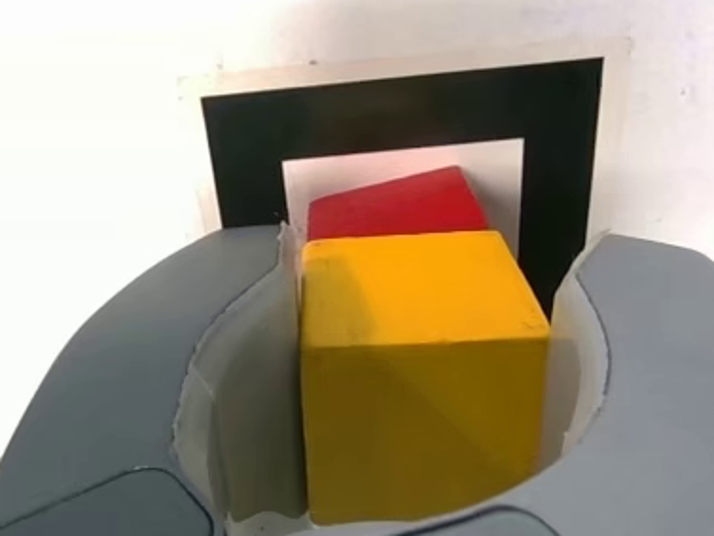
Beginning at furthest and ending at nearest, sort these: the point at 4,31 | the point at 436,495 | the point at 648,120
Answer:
the point at 648,120
the point at 4,31
the point at 436,495

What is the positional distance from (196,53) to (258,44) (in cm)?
1.5

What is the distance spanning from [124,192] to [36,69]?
3.6 cm

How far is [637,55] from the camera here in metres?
0.18

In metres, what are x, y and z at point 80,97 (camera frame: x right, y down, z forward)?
(-0.068, -0.042, 0.179)

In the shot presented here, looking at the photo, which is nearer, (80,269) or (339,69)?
(339,69)

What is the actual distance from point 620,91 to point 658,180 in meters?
0.03

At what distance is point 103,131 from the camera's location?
183 mm

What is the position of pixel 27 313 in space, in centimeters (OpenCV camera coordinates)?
(-9.5, 1.3, 20.5)

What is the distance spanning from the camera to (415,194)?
0.601ft

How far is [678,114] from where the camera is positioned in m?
0.19

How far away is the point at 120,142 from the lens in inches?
7.27

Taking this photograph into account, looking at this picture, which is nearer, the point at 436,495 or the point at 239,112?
the point at 436,495

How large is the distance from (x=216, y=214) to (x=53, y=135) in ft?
0.15

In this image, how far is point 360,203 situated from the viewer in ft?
0.60

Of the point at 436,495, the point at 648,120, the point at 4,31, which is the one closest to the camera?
the point at 436,495

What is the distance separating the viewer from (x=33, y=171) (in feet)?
0.61

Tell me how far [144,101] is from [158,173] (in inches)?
0.74

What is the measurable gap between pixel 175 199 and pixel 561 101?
3.96 inches

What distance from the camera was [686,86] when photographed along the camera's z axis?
188 mm

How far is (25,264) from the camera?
0.651 ft

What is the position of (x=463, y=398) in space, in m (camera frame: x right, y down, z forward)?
(0.016, 0.020, 0.115)

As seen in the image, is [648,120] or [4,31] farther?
[648,120]
